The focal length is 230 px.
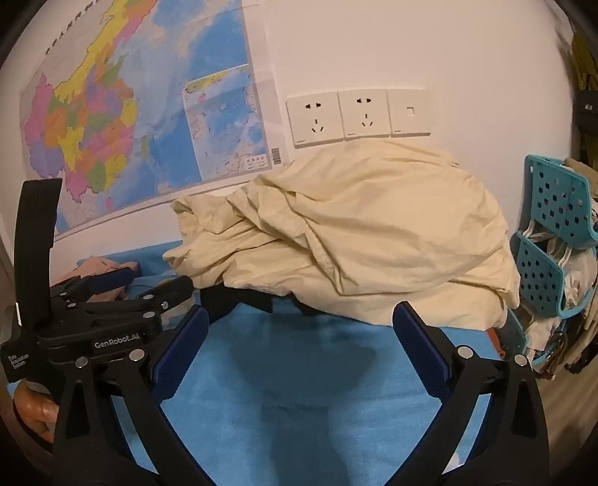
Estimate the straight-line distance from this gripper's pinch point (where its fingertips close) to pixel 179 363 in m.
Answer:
0.077

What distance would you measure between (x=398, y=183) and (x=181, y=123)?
359 mm

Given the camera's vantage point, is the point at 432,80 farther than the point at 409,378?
Yes

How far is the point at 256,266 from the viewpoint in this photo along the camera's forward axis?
260 millimetres

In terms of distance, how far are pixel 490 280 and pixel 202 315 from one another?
0.949 feet

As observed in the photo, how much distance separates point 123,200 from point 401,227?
0.531 m

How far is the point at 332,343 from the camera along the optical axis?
226mm

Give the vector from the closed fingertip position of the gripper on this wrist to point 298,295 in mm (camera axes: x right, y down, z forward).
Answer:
(-4, 20, 106)

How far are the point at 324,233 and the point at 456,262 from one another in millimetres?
130

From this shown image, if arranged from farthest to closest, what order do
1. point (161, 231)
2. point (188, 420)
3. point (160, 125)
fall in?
point (161, 231) → point (160, 125) → point (188, 420)

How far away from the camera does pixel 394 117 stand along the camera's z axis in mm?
315

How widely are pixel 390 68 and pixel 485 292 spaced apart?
35.4 centimetres

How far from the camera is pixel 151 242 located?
444 mm

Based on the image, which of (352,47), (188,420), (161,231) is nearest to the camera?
(188,420)

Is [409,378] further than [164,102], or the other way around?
[164,102]

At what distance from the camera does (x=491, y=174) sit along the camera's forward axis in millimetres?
341

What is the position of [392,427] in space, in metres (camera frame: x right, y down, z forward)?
(0.076, 0.155, 0.134)

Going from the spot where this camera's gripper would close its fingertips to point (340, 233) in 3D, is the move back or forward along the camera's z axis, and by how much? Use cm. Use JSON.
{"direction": "forward", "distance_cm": 7.4}

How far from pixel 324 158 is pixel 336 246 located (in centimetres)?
10.7

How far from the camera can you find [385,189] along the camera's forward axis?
0.624ft

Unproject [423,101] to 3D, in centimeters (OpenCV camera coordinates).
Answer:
(20.5, -23.4, 29.5)

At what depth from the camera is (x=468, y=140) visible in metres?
0.316

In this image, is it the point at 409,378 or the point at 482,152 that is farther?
the point at 482,152

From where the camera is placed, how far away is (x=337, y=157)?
23.4cm

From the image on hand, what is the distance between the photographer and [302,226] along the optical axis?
8.70 inches

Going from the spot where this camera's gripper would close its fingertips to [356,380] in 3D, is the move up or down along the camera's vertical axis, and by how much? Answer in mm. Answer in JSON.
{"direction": "down", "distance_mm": 94}

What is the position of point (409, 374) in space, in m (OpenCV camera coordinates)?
(0.102, 0.126, 0.175)
